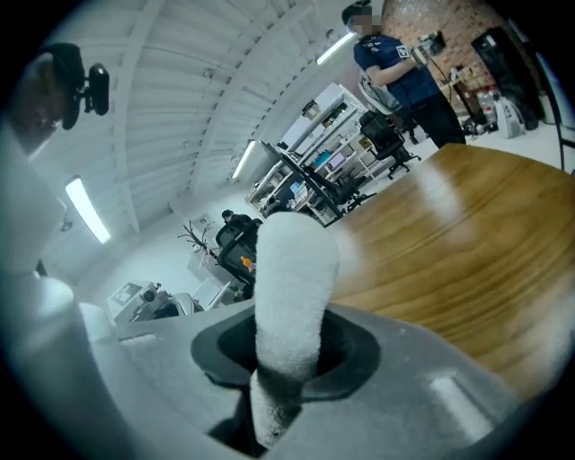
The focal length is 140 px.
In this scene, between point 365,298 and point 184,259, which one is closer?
point 365,298

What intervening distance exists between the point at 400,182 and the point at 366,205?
139 millimetres

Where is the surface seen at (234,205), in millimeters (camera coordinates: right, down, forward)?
(-1549, -714, 3644)

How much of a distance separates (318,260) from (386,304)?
0.178m

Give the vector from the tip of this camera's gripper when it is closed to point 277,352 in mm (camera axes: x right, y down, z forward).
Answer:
(-2, 31, -32)

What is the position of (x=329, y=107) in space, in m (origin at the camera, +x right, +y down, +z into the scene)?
(0.832, -2.598, 2.215)

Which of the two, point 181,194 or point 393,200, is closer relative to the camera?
point 393,200

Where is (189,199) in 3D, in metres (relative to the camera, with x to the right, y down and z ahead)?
(-2.421, -0.760, 2.786)

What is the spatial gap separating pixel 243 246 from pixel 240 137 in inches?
119.88

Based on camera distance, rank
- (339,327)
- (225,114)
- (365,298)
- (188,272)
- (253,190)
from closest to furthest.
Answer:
(339,327) < (365,298) < (225,114) < (188,272) < (253,190)

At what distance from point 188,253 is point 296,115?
4.220 m

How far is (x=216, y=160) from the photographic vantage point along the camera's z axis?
2.827 m

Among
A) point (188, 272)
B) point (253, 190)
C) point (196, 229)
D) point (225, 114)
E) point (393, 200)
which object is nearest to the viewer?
point (393, 200)

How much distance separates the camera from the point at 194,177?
8.159ft

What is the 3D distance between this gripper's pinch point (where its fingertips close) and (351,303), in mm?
178

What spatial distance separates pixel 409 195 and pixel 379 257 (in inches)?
7.93

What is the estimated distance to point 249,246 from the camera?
1.110 meters

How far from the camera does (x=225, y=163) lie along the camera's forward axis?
323.4cm

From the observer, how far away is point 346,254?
0.337 m

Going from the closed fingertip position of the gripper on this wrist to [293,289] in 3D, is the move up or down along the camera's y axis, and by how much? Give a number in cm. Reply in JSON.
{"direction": "up", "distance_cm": 1.8}

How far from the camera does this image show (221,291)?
1.576 m

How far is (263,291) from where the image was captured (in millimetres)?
79

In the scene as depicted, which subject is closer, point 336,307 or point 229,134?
point 336,307

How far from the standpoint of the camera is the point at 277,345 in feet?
0.245

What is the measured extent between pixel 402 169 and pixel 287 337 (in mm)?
2807

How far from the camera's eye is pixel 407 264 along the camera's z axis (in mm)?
178

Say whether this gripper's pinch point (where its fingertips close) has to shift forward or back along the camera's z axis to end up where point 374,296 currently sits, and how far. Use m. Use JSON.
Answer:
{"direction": "forward", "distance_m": 0.083}
